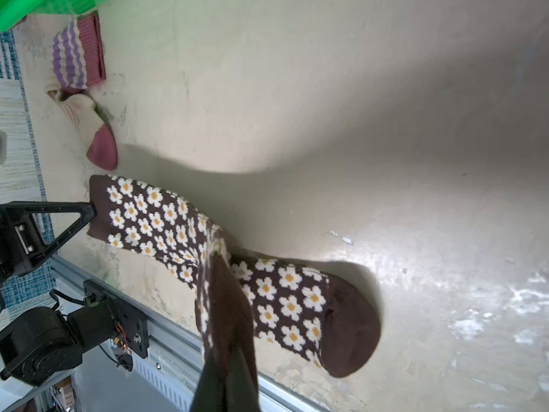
1. How far off is the spot at pixel [265, 146] from whoever took this picture in cm? Number only.
22.2
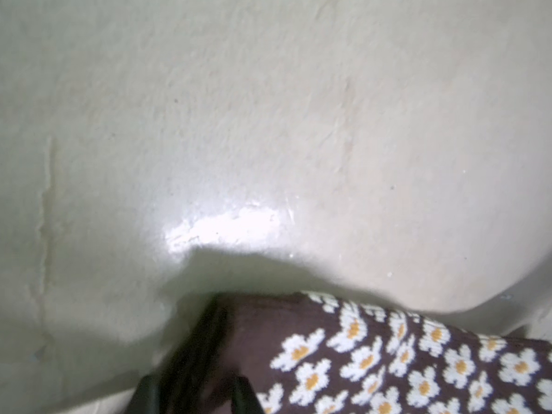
2. How far off is the spot at pixel [14, 270] from whoever took this picture in cm? Number only.
5.7
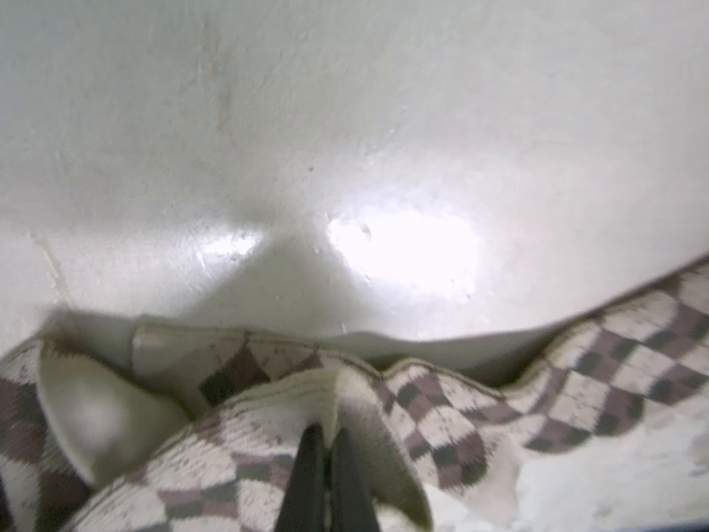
3. How far off is the spot at pixel [172, 1] from whoever took this picture in cm? Number only.
8.2
